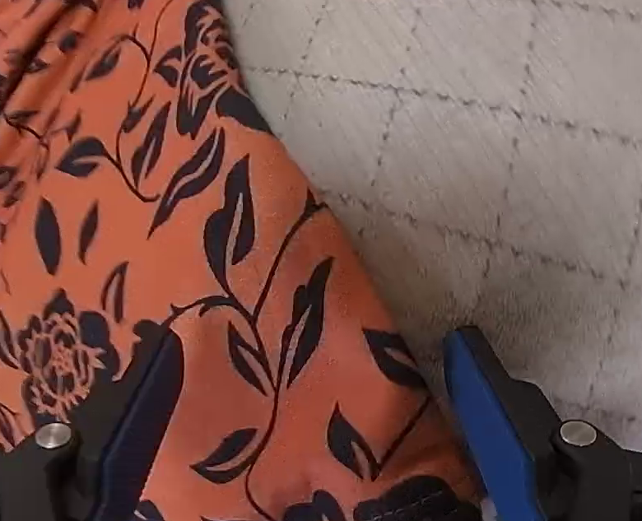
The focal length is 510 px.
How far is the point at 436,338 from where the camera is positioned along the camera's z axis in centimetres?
12.5

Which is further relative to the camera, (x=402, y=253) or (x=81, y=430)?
(x=402, y=253)

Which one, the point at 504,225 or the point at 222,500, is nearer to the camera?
the point at 504,225

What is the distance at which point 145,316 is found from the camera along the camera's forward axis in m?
0.162

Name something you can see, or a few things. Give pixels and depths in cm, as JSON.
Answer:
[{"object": "orange floral garment", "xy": [167, 196], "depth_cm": 16.1}]

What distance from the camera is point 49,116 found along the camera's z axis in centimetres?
22.5

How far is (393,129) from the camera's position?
0.433 feet

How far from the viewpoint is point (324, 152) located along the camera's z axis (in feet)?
0.468

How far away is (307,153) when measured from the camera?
14.6 cm

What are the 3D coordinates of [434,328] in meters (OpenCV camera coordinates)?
(0.029, 0.018, 0.125)

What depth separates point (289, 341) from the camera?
0.431 feet

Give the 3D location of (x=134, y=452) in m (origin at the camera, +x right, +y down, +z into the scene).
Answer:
(-0.035, 0.037, 0.086)

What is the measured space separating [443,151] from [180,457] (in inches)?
4.84

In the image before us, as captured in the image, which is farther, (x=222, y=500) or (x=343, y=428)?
(x=222, y=500)

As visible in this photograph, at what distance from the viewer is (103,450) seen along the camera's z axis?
76mm

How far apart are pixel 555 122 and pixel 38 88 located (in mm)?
240

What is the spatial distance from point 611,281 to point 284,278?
0.083 metres

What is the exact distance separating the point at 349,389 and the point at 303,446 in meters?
0.021
